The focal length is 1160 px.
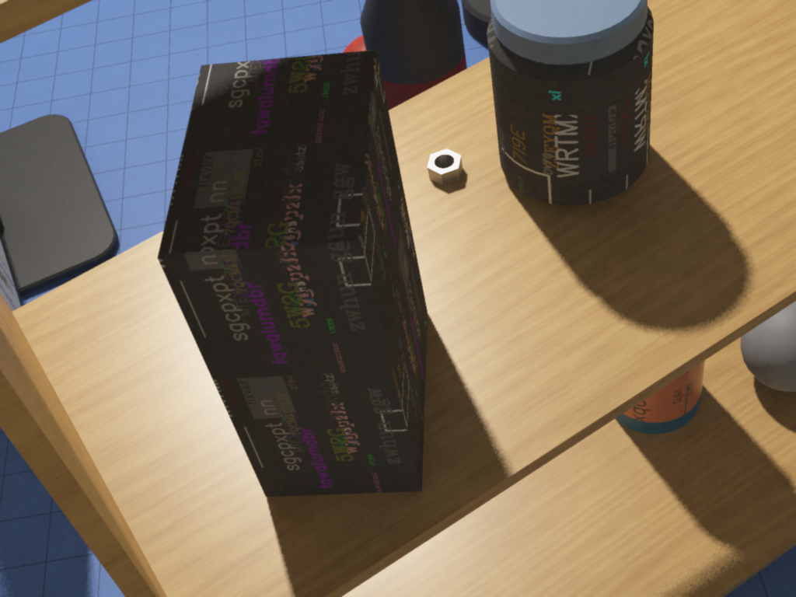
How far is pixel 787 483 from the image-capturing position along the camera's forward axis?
782 mm

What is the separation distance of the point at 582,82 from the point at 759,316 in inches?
5.17

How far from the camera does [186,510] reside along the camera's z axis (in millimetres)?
494

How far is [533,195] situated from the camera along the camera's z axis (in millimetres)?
571

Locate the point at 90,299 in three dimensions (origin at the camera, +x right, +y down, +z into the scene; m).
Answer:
(-0.154, 0.001, 0.580)

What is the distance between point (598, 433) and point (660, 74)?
29.6cm

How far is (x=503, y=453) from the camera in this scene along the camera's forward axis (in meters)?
0.490

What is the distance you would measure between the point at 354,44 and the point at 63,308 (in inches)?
21.70

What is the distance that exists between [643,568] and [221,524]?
368 millimetres

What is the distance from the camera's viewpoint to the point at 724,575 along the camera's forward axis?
0.747 m

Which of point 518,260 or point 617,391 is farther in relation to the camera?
point 518,260

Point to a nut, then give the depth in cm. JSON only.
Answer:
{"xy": [445, 161], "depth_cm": 60.2}

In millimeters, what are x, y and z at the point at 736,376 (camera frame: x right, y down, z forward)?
(246, 57, 841)

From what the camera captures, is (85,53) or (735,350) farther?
(85,53)

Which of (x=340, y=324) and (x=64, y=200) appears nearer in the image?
(x=340, y=324)

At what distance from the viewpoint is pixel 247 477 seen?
0.500 meters

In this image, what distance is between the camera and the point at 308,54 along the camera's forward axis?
45.84 inches

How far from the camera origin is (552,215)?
572mm
